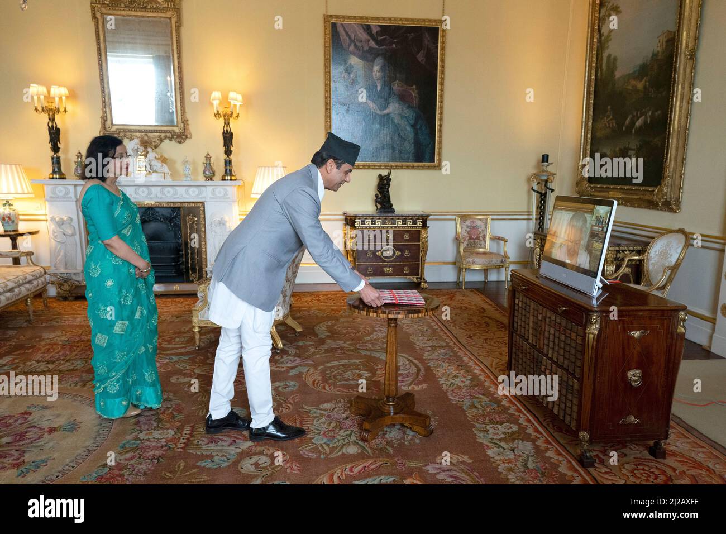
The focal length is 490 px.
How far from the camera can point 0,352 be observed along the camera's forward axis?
4520mm

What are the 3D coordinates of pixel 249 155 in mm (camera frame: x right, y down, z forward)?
(-1659, -1626, 7145)

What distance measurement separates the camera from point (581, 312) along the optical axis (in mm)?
2691

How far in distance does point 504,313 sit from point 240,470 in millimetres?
4046

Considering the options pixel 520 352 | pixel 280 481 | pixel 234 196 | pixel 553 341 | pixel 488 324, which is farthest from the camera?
pixel 234 196

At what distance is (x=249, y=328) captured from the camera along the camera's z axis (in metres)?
2.77

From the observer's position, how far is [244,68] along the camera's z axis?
693 cm

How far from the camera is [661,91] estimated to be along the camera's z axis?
17.5ft

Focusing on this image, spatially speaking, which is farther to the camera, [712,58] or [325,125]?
[325,125]

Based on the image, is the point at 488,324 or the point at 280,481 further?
the point at 488,324

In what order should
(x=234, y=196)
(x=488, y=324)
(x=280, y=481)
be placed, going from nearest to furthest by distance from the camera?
(x=280, y=481) → (x=488, y=324) → (x=234, y=196)

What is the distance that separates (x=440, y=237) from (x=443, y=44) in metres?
2.83

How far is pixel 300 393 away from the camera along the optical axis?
12.0 ft

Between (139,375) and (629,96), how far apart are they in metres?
6.09

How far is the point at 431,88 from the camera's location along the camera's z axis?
23.7ft

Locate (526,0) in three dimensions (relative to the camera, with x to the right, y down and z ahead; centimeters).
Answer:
(242, -394, 724)

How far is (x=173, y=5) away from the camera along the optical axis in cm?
664

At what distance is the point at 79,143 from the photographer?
684 centimetres

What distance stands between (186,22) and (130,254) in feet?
16.7

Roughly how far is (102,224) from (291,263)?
167 centimetres

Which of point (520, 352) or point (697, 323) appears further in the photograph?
point (697, 323)

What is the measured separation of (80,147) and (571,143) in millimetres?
7196

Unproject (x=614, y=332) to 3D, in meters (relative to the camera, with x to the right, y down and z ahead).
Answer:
(1.35, 0.35, 2.62)
